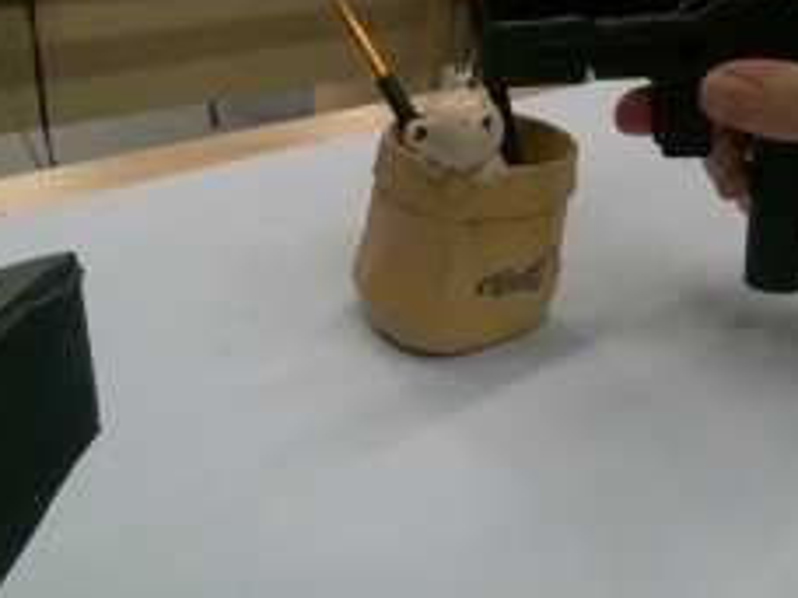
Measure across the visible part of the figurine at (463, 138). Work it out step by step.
Physical size ≈ 3.1 cm
Endpoints: (426, 171), (498, 109)
Size in the image = √((498 - 426)² + (171 - 109)²) = 95 px
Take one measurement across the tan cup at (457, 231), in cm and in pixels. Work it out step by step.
Physical size ≈ 7.5 cm
Endpoints: (370, 216), (559, 250)
Size in the image = √((559 - 370)² + (250 - 216)²) = 192 px
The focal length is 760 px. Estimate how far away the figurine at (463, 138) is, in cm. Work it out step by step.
Distance = focal length × physical size / size in the image = 760 × 3.1 / 95 = 24.8 cm
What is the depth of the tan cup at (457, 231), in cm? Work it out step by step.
Distance = focal length × physical size / size in the image = 760 × 7.5 / 192 = 29.7 cm
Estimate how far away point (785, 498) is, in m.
0.240
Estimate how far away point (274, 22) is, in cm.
173.5
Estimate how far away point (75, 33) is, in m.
1.502
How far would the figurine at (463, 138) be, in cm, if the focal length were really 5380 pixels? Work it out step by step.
Distance = focal length × physical size / size in the image = 5380 × 3.1 / 95 = 175.6 cm
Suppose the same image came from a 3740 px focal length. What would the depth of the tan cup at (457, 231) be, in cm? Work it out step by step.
Distance = focal length × physical size / size in the image = 3740 × 7.5 / 192 = 146.1 cm
